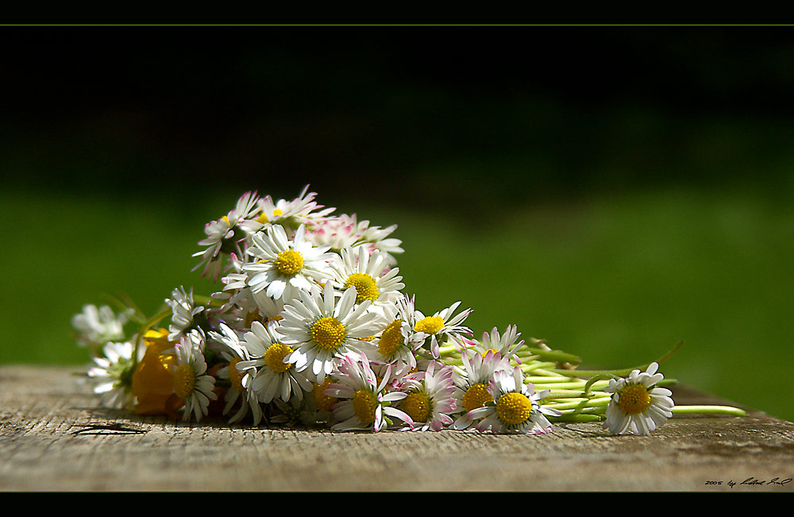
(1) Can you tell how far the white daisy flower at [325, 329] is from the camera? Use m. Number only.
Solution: 0.247
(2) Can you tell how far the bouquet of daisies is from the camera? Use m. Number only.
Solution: 0.248
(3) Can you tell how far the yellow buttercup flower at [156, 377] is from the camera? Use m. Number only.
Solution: 0.268
